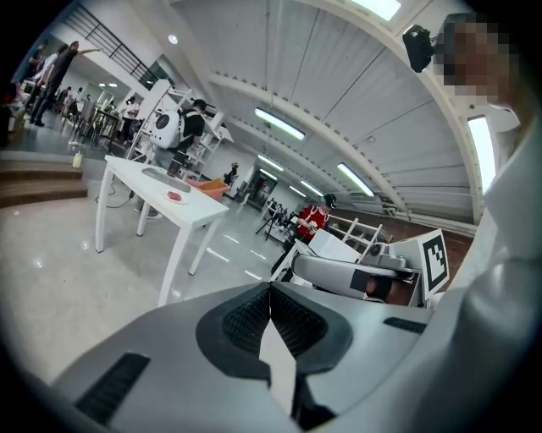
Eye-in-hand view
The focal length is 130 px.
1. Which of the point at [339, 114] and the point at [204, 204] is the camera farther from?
Farther: the point at [339, 114]
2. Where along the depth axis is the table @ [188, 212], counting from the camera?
I'd estimate 1.8ft.
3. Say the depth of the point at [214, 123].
Its depth is about 10.8ft.
